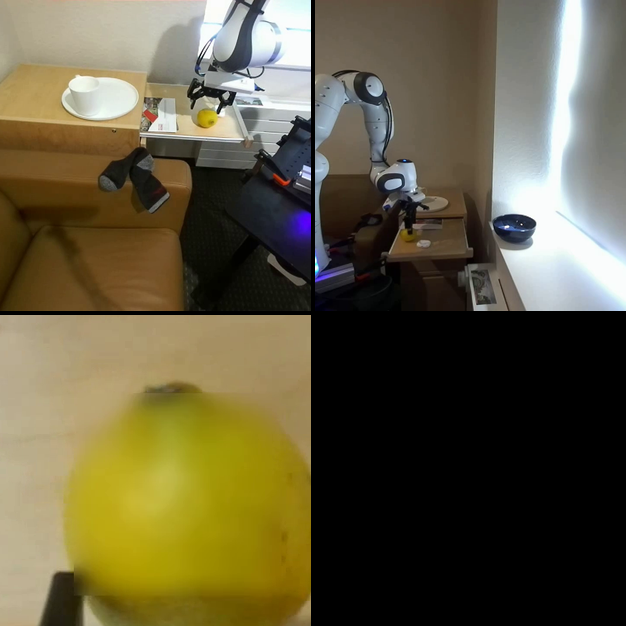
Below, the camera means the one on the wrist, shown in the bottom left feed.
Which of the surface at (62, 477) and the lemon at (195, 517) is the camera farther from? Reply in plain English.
Looking at the surface at (62, 477) and the lemon at (195, 517), the one further back is the surface at (62, 477).
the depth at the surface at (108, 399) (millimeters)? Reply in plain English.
Looking through the camera, the surface at (108, 399) is about 190 millimeters away.
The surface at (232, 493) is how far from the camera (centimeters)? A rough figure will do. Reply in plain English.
The surface at (232, 493) appears at a camera distance of 15 centimeters.
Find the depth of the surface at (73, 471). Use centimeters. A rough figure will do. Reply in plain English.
The estimated depth of the surface at (73, 471) from the camera is 18 centimeters.
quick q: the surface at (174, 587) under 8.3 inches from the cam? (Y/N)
Y
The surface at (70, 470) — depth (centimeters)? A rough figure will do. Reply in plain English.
The range from the camera to the surface at (70, 470) is 20 centimeters.
